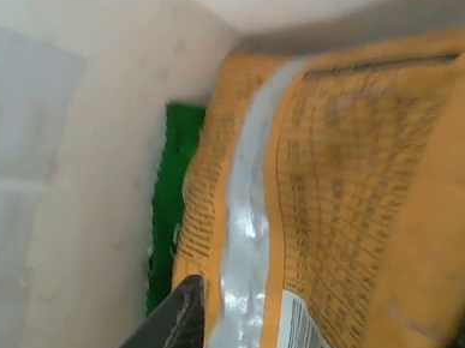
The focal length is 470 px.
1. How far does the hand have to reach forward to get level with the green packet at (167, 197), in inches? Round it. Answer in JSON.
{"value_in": 3}
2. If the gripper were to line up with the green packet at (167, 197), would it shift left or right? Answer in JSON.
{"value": "left"}
